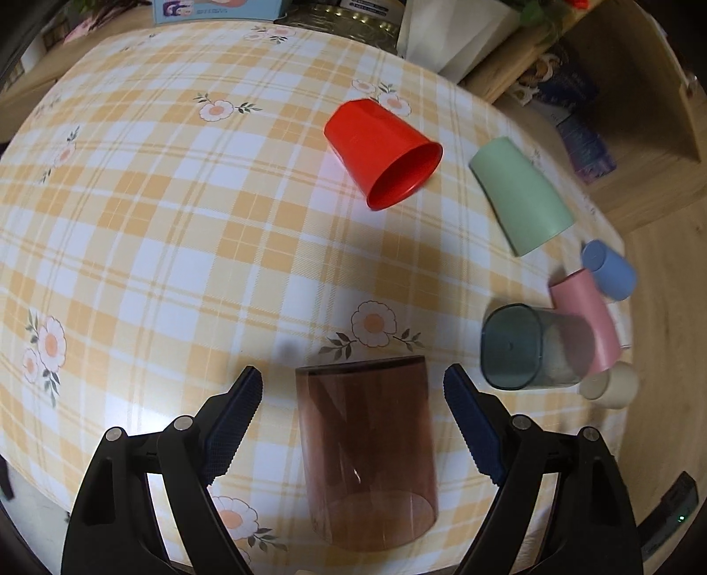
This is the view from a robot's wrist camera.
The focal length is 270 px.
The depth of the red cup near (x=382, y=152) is 144mm.
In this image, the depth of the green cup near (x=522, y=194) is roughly 191mm.
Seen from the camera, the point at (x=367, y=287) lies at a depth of 179mm.
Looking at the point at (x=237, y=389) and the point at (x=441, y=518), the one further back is the point at (x=441, y=518).
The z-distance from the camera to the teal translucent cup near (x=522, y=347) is 155mm.
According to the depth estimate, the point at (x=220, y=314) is 147mm from the camera.
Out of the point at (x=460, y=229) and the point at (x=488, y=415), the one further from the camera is the point at (x=460, y=229).
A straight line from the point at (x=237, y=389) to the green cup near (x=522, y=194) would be 246mm long.
